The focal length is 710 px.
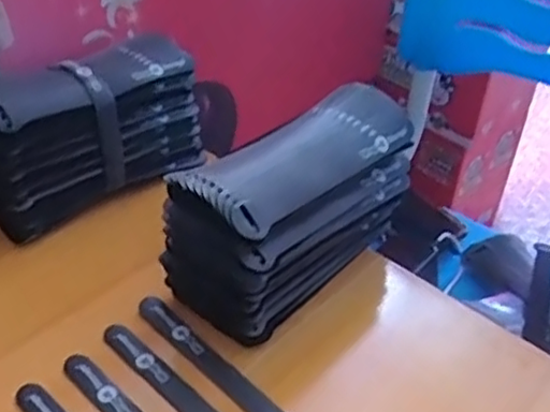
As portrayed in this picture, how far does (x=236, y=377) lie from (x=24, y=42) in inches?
16.69

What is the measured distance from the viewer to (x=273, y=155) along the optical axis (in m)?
0.531

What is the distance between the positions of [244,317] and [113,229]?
21.4cm

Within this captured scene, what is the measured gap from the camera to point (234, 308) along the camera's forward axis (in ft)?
1.701

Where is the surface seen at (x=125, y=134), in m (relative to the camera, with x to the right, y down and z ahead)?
(-0.147, -0.070, 0.698)

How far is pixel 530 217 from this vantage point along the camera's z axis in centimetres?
201.9

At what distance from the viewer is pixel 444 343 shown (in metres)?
0.550

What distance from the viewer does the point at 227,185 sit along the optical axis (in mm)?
486

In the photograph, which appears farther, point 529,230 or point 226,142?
point 529,230

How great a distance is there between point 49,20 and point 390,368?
0.503 metres

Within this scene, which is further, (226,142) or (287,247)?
(226,142)

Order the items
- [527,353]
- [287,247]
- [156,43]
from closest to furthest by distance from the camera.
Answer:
[287,247]
[527,353]
[156,43]

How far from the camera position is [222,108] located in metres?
1.075

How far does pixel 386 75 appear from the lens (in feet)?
5.358

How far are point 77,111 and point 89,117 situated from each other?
0.013 m

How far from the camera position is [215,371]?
0.529 metres

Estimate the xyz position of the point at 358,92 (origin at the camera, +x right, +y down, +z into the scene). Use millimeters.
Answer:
(75, -103, 639)

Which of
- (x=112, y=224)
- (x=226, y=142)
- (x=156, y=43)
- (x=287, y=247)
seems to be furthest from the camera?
(x=226, y=142)

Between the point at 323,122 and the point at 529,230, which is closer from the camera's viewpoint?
the point at 323,122

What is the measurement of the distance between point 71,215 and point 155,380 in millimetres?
223

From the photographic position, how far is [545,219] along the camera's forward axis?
84.11 inches

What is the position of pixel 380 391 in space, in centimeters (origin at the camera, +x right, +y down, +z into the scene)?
(7.8, 13.6, 51.8)

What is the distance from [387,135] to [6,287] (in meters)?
0.368
